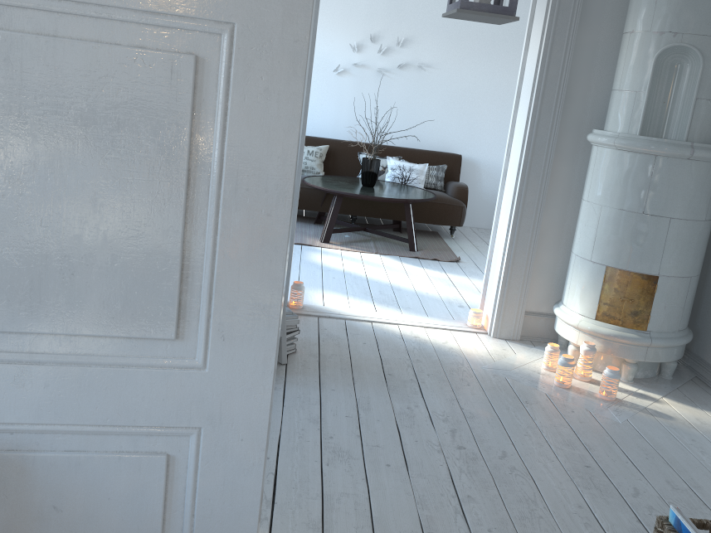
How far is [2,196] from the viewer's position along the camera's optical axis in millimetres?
1178

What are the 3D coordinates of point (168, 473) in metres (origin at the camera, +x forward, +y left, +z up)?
(1.37, 0.35, -0.39)

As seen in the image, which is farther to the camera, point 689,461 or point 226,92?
point 689,461

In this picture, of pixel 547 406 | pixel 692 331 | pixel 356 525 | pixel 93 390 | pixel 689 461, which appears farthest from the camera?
pixel 692 331

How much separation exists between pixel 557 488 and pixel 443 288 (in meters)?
2.87

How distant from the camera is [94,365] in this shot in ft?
4.22

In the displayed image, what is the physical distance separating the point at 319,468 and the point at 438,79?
617cm

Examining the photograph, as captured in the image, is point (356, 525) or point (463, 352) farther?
point (463, 352)

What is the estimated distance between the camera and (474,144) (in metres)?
8.36

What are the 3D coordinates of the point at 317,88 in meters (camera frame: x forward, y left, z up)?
(8.11, 0.42, 1.97)

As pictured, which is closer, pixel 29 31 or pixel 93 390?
pixel 29 31

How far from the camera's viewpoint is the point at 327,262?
6.02 metres

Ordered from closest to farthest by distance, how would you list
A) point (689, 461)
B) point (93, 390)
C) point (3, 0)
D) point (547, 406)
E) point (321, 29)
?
point (3, 0) < point (93, 390) < point (689, 461) < point (547, 406) < point (321, 29)

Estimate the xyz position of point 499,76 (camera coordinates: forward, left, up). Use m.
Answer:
(8.19, -1.59, 2.11)

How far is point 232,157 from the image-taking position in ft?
4.07

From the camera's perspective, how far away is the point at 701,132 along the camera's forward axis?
3.86 metres

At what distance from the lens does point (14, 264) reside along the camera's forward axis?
121 centimetres

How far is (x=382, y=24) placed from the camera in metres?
7.99

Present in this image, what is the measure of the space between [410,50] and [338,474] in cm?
620

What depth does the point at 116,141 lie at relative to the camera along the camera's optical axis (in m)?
1.19

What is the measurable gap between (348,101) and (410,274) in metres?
2.95

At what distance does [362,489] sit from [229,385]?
149 cm

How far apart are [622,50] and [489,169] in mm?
4390
